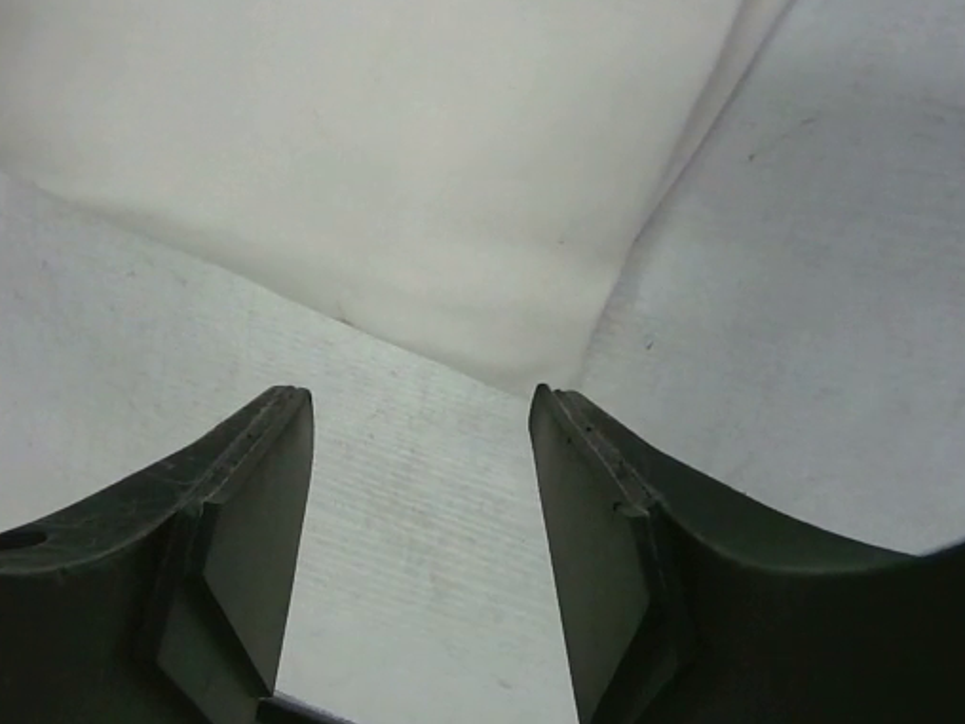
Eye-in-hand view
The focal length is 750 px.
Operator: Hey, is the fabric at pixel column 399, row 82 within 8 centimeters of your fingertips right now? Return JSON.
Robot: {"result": false}
